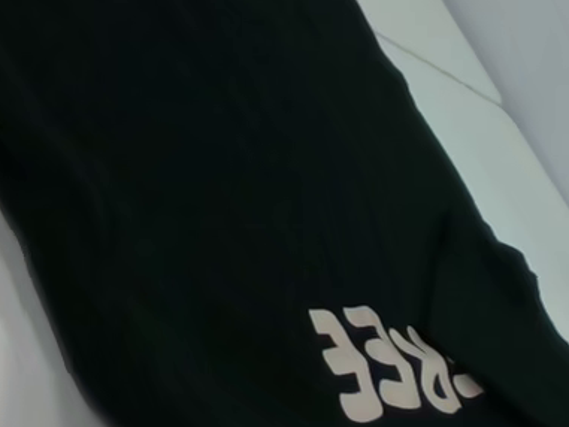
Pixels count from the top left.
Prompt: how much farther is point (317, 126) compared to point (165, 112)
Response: ~110 millimetres

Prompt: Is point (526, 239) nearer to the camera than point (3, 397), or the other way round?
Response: point (3, 397)

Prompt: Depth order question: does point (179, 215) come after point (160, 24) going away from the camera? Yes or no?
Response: no

